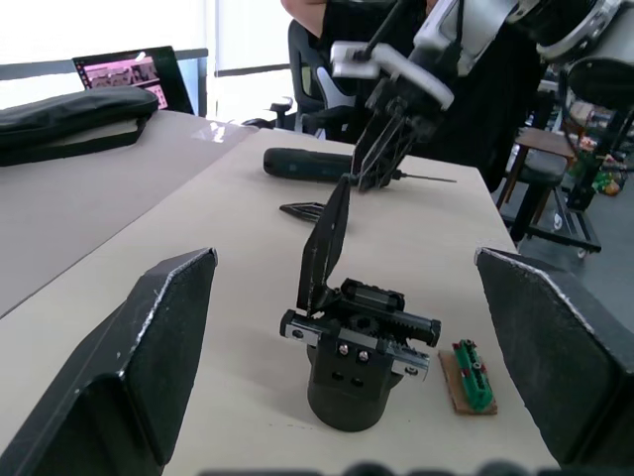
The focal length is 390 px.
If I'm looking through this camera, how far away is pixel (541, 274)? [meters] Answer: It's about 0.075 m away.
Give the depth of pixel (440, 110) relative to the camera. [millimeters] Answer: Maybe 333 mm.
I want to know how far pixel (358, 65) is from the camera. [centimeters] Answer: Looks like 33.4 cm.
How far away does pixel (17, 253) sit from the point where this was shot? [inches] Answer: Around 12.5 in.
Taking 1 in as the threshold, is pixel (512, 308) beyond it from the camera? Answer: yes
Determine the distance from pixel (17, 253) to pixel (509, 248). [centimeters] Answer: approx 47.3 cm
